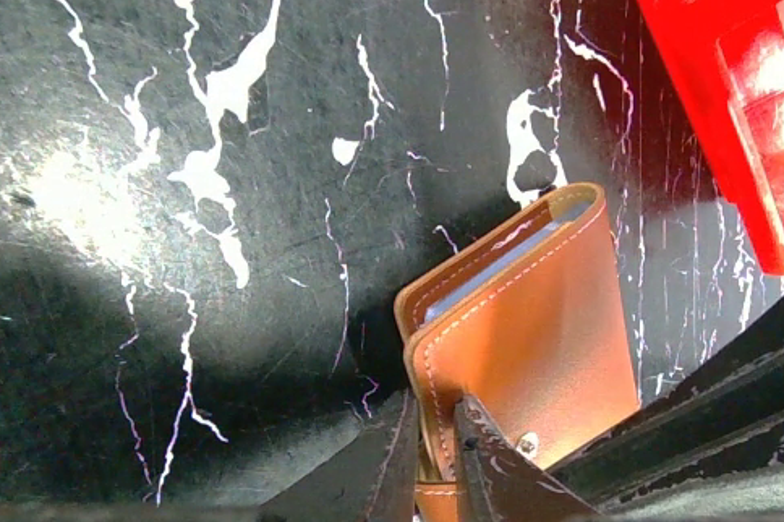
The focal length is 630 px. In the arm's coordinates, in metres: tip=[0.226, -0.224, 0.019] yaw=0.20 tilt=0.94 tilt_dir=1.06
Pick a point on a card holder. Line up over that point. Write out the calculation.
Card holder: at (515, 325)
Spot straight below the gripper: (433, 408)
Gap right in the picture ≈ 0.019 m
Gap up in the picture ≈ 0.019 m
Picture right, in the arm's axes = (cos(yaw), sin(yaw)) = (cos(0.20), sin(0.20)) = (0.980, 0.199)
Picture up, in the arm's axes = (-sin(yaw), cos(yaw)) = (-0.199, 0.980)
Move = gap right × picture right + gap up × picture up = 0.019 × (0.980, 0.199) + 0.019 × (-0.199, 0.980) = (0.015, 0.022) m
Goal = tip + move = (0.226, -0.224) + (0.015, 0.022) = (0.241, -0.202) m
Distance to move = √(0.015² + 0.022²) = 0.027 m
Lined up before the move (within 0.02 m)? 0.027 ≥ 0.02, so no
